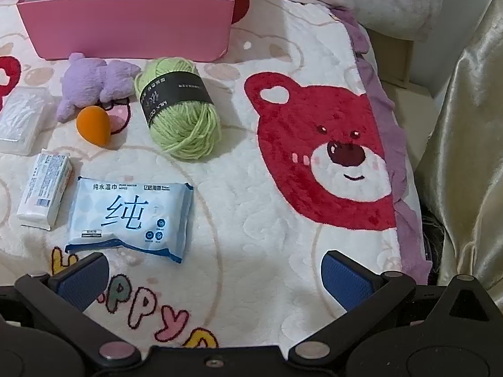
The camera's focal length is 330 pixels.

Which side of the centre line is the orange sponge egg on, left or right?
left

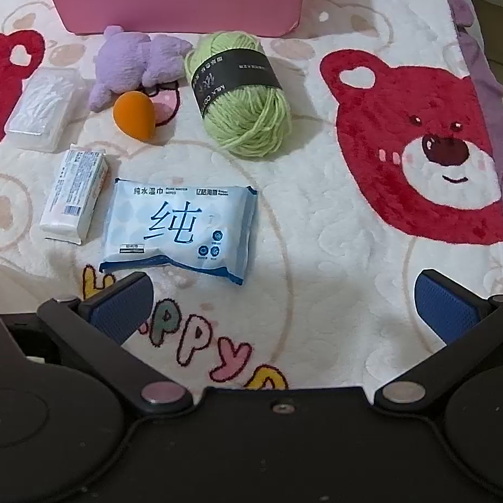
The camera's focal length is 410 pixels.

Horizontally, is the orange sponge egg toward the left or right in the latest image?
left

